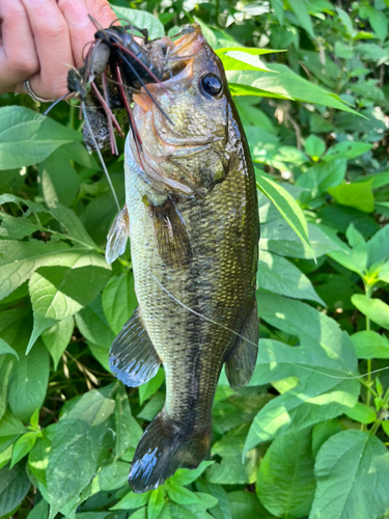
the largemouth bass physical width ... 0.100 m
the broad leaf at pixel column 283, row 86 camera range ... 0.382 m
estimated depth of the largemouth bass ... 0.348 m
